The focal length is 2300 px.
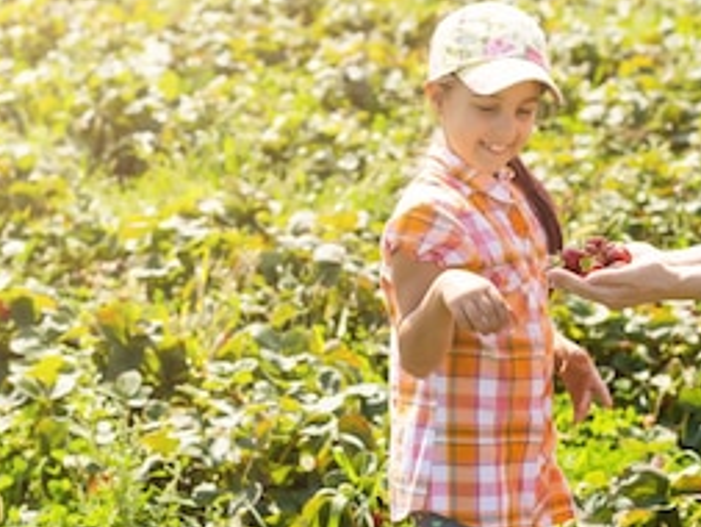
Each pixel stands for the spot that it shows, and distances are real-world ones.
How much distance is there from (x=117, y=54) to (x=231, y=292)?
3957 mm

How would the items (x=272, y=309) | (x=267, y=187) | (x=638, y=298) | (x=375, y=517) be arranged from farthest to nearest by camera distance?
(x=267, y=187)
(x=272, y=309)
(x=375, y=517)
(x=638, y=298)

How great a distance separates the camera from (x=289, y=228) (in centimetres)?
707

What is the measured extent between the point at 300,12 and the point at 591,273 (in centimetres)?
798

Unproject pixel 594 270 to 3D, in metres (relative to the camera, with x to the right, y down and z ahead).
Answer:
(0.40, 0.01, 3.84)

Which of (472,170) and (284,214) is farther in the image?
(284,214)

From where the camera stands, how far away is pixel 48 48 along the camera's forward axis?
10.7 metres

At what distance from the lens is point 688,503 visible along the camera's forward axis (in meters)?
5.13

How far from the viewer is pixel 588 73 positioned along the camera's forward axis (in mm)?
10174

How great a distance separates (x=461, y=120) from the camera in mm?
3808

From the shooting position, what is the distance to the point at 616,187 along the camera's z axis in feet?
26.4

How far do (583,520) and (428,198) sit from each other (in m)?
1.43

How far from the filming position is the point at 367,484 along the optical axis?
5.30m

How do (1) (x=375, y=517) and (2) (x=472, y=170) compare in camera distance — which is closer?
(2) (x=472, y=170)

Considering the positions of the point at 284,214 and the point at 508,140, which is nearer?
the point at 508,140

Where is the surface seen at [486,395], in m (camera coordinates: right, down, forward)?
(0.23, 0.22, 3.84)

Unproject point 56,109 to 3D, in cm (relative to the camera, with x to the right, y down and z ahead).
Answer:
(-116, -61, 911)

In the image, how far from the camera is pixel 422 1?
38.9 feet

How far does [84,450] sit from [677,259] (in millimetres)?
2104

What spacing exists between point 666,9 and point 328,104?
8.65ft

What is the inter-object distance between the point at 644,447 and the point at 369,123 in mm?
4103

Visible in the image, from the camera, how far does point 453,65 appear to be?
3783 millimetres

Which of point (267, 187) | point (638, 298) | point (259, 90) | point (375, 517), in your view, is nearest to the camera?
point (638, 298)
